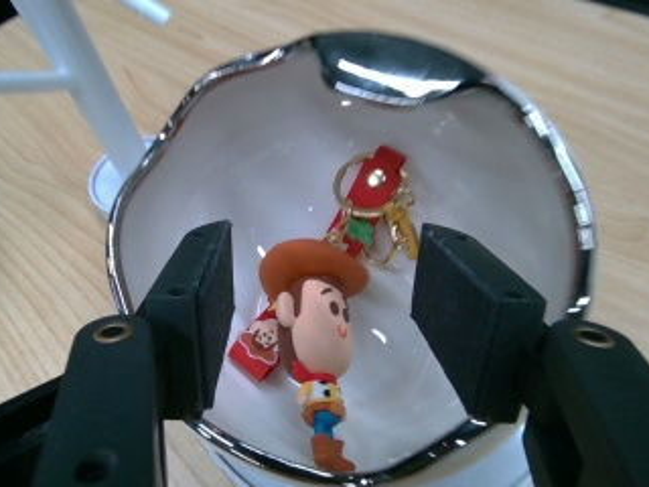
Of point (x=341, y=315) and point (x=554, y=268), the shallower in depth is point (x=554, y=268).
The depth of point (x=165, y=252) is 0.144 m.
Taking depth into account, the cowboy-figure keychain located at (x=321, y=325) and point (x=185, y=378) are 0.067 m apart.
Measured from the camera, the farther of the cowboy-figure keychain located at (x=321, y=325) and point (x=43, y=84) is point (x=43, y=84).
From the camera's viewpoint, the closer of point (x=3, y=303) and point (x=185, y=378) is point (x=185, y=378).
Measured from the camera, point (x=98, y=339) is 0.065 m away.
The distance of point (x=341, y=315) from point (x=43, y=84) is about 0.144 m.
